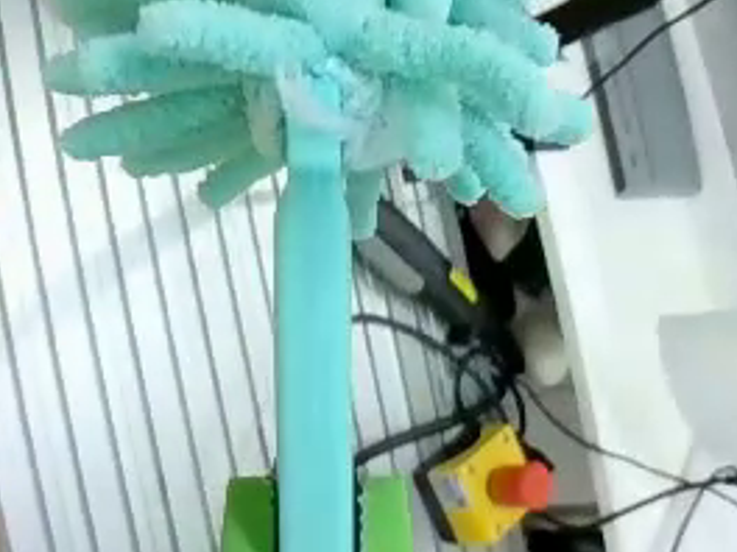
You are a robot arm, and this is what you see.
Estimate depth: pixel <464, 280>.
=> about 87.8 centimetres
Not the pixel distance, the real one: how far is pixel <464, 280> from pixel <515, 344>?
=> about 8.4 centimetres
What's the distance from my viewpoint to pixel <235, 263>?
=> about 76.0 centimetres
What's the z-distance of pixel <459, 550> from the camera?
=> about 83.8 centimetres
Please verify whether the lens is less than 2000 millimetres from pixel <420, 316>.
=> yes
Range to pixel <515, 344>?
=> about 91.3 centimetres
